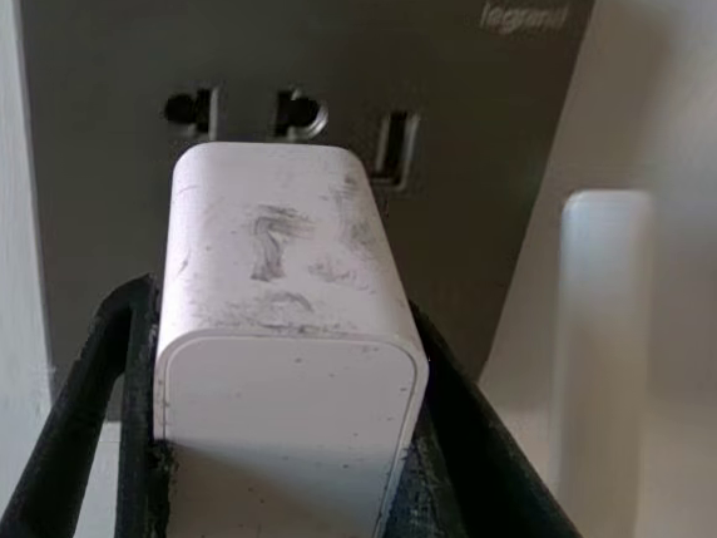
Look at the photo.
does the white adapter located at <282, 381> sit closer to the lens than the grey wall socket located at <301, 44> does Yep
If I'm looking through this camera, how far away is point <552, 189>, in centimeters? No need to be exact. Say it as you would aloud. Seventeen centimetres
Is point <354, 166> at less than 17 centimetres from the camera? Yep
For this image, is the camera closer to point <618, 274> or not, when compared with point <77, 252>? Nope
